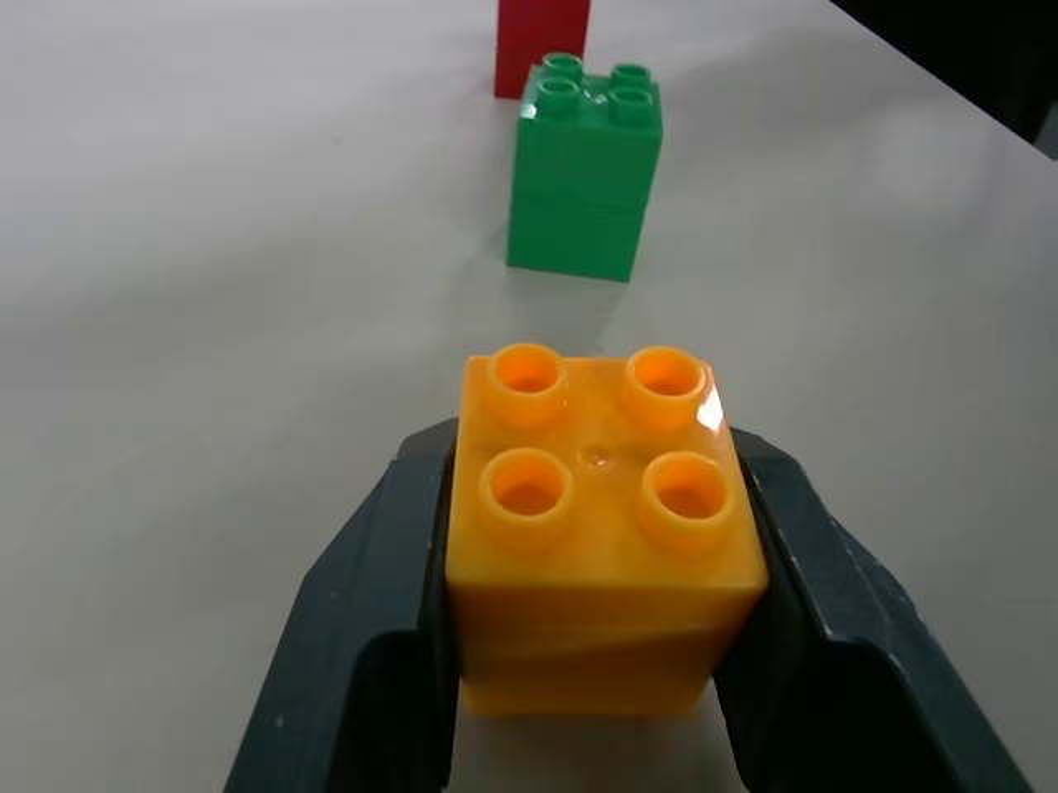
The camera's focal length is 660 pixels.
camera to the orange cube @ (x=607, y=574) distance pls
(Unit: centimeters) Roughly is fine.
6 centimeters
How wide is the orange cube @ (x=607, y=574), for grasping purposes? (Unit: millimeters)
32 millimeters
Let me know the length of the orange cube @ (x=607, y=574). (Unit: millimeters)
45 millimeters
